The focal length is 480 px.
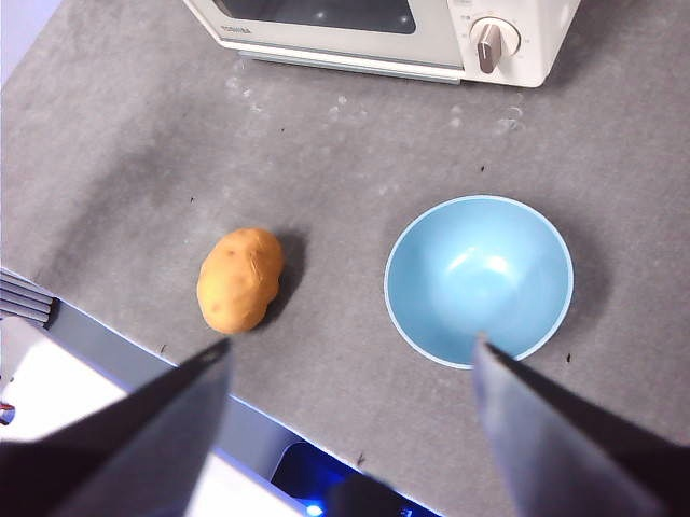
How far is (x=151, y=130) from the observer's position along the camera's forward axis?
58.7cm

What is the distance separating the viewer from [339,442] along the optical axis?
0.365m

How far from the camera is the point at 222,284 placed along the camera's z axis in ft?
1.280

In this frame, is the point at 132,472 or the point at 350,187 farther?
the point at 350,187

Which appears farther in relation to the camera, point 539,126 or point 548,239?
point 539,126

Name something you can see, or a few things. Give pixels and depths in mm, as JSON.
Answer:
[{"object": "potato", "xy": [240, 279], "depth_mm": 390}]

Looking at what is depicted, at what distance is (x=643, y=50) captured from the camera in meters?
0.393

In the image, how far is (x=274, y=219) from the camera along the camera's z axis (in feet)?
1.539

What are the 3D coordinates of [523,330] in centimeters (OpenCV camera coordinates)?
(11.5, 5.0, 33.1)

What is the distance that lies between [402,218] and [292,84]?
0.716 feet

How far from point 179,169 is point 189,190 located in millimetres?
35

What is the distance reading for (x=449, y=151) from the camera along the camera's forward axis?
426 millimetres

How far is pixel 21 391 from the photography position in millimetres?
495

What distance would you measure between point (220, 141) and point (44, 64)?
16.77 inches

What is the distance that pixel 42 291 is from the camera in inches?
22.03

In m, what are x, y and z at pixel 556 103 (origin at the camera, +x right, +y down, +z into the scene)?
(0.168, -0.127, 0.404)

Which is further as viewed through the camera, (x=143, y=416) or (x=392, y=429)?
(x=392, y=429)

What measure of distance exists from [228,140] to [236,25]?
0.117m
